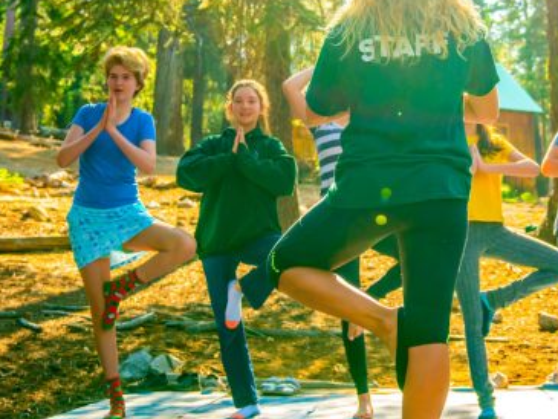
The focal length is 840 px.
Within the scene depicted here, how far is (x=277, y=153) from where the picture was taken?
546 centimetres

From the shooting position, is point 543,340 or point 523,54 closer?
point 543,340

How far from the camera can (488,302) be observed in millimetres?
5280

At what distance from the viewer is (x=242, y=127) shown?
5.51m

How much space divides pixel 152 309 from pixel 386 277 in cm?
470

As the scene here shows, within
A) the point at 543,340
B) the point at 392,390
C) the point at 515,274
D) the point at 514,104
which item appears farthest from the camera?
the point at 514,104

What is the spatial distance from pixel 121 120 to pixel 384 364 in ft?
12.8

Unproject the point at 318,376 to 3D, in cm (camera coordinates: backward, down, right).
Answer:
(-786, 153, 38)

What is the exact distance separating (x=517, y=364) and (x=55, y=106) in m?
30.2

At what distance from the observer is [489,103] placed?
341cm

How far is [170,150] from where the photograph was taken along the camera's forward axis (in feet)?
123

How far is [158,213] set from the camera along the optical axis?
1805cm

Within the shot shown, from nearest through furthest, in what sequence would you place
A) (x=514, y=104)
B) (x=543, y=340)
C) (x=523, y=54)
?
(x=543, y=340)
(x=514, y=104)
(x=523, y=54)

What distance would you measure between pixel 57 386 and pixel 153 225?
2712 millimetres

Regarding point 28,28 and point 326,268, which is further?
point 28,28

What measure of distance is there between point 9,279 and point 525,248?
8587mm

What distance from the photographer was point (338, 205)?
10.4 feet

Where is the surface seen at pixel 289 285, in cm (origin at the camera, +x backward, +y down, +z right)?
(-333, 29, 5)

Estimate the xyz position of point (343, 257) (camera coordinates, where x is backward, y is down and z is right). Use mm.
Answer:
(-3300, 187, 255)

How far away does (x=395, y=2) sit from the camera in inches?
126

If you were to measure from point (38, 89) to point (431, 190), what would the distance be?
3077 centimetres

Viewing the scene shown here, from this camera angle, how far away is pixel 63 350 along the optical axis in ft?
28.0

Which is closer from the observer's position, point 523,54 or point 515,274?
point 515,274
